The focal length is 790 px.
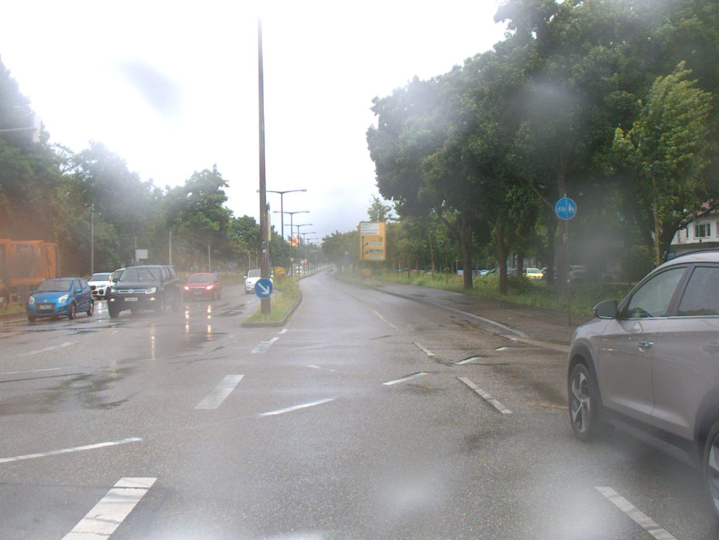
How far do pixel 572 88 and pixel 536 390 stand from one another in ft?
62.5

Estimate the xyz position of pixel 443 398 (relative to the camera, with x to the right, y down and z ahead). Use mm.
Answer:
(1002, 1463, 9526)

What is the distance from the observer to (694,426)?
17.3 ft

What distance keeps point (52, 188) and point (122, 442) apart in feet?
230

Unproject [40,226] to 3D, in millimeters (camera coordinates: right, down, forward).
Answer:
(-29206, -3783, 71682)

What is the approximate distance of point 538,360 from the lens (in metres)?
13.9

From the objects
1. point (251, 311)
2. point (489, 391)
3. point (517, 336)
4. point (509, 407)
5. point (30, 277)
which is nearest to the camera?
point (509, 407)

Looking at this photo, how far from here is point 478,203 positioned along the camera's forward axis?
135 feet

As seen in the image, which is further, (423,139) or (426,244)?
(426,244)

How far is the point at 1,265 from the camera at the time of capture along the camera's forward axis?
118 ft

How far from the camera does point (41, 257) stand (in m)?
40.3

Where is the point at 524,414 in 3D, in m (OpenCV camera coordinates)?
(1.77, 1.48, 8.55)

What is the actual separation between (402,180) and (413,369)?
35001 mm

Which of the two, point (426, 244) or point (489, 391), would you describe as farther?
point (426, 244)

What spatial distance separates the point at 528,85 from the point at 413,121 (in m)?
14.0

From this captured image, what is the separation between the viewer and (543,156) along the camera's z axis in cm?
3036

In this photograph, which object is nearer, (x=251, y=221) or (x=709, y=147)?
(x=251, y=221)

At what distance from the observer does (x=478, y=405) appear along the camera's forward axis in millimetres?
9011

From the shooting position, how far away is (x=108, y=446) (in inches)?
265

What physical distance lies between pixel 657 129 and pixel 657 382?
59.2 feet

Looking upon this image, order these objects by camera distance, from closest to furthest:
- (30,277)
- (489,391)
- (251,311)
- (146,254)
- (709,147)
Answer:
(489,391) < (251,311) < (709,147) < (30,277) < (146,254)

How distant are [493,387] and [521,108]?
67.2 ft

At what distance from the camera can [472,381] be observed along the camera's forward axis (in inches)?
425
